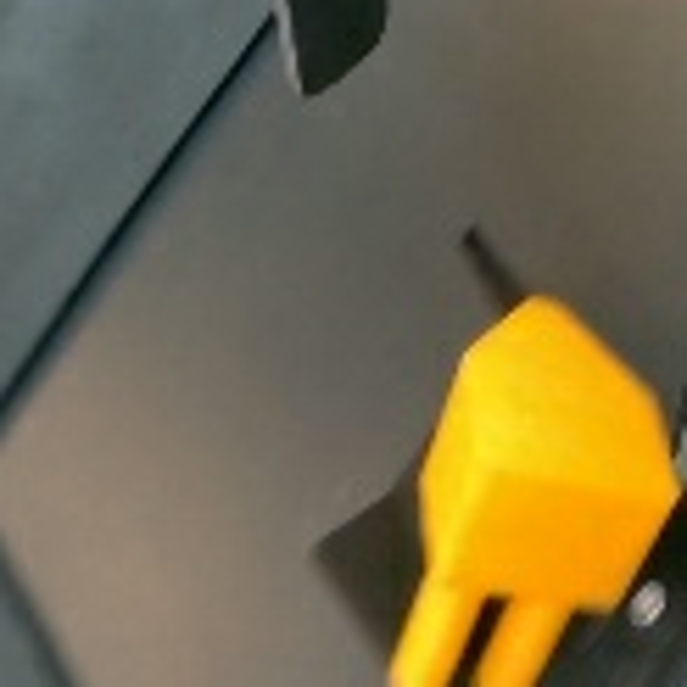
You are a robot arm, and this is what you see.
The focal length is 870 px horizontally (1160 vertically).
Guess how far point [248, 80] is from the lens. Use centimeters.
43.0cm

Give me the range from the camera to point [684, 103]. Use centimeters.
34.3cm

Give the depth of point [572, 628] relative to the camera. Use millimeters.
311mm

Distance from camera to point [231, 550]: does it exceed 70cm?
No

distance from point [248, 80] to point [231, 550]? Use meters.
0.168m

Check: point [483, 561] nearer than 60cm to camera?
Yes

